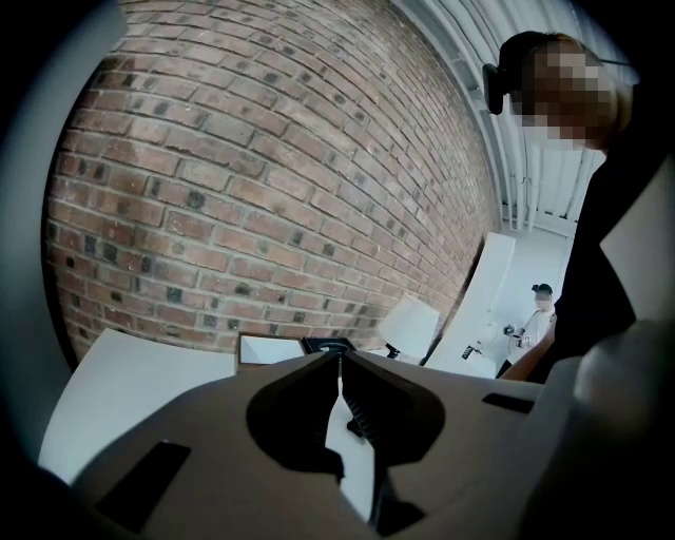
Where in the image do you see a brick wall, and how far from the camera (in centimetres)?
<263, 178>, 32.7 cm

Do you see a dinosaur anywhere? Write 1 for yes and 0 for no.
0

